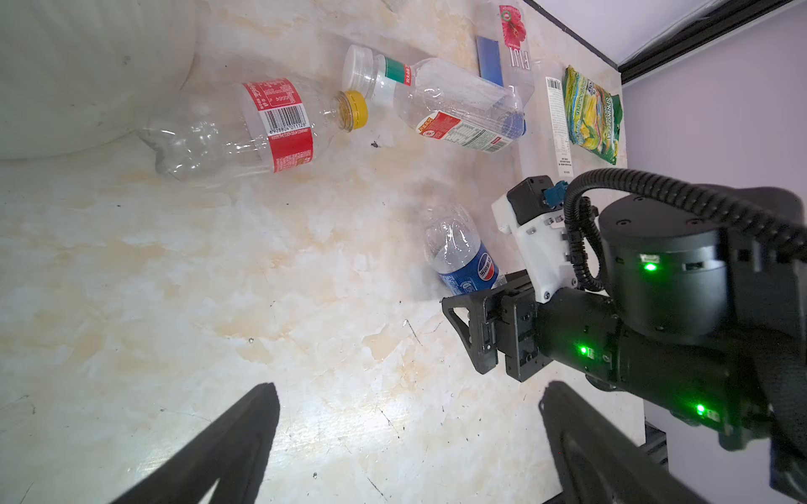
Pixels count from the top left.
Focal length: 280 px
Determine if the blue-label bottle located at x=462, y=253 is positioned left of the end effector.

No.

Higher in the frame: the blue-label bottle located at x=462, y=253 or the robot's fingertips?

The blue-label bottle located at x=462, y=253.

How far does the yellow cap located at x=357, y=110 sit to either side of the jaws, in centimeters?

4.2 centimeters left.

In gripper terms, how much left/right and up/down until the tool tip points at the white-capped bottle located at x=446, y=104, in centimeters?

4.2 centimeters right; 7.5 centimeters up.

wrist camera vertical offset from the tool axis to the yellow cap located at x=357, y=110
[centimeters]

7.2 centimeters up.

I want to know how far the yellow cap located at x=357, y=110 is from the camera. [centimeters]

Around 24.8 centimeters.

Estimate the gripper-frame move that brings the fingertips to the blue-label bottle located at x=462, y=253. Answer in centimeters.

5.9 centimeters right; 5.3 centimeters down; 19.0 centimeters forward.

